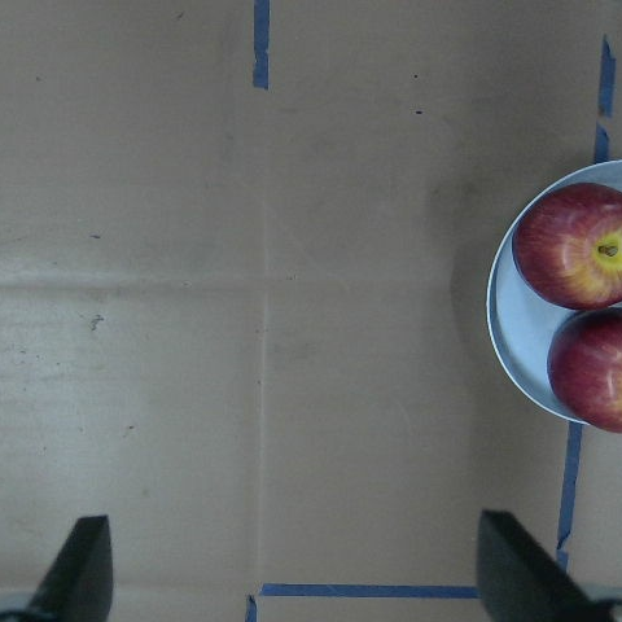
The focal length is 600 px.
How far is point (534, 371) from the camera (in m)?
0.424
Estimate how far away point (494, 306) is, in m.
0.418
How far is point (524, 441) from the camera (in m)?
0.440
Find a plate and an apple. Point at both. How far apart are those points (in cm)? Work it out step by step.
Plate: pixel (524, 323), depth ≈ 42.1 cm
Apple: pixel (585, 245), depth ≈ 35.4 cm
Offset across the image ≈ 4.7 cm
Depth offset = 42.1 − 35.4 = 6.7 cm
Total distance = √(offset across the image² + depth offset²) = √(4.7² + 6.7²) = 8.2 cm
